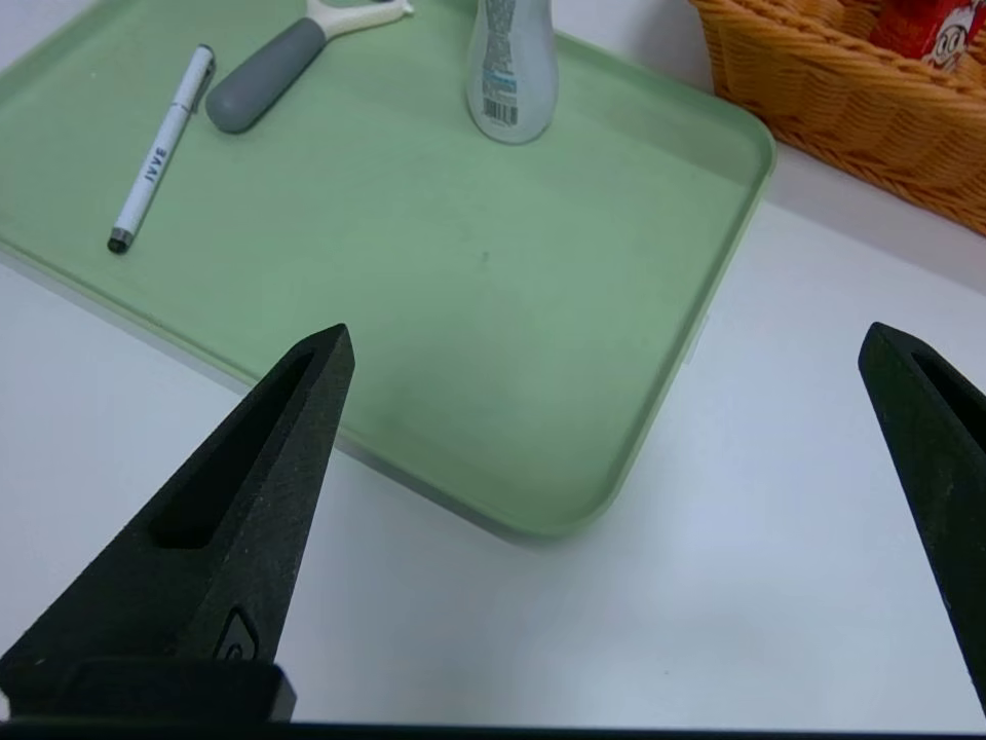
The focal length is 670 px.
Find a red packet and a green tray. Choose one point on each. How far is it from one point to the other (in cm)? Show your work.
Red packet: pixel (926, 29), depth ≈ 33.7 cm
Green tray: pixel (512, 263), depth ≈ 33.0 cm
Gap in the image plane ≈ 24.3 cm
Depth gap = 33.7 - 33.0 = 0.7 cm
Straight-line distance = sqrt(gap in the image plane^2 + depth gap^2) = sqrt(24.3^2 + 0.7^2) = 24.3 cm
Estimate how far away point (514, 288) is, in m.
0.32
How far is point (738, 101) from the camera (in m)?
0.37
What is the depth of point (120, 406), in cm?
28.7
